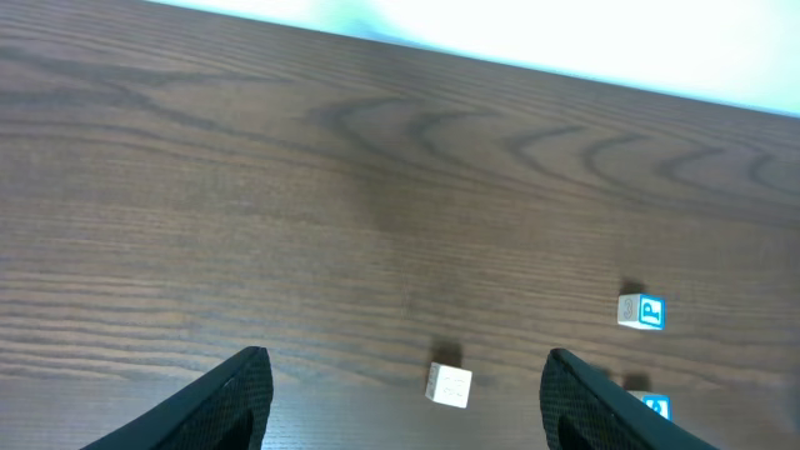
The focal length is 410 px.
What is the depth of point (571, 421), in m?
0.080
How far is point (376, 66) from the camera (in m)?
0.437
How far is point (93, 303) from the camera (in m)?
0.331
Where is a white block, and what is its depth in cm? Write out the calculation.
Position in the image: (448, 379)
Edges: (429, 381), (469, 389)
Size in pixels = sqrt((469 - 429)^2 + (389 - 381)^2) = 41 px
Physical size: about 3.5 cm
Depth = focal length * physical size / size in pixels = 410 * 3.5 / 41 = 35.0 cm
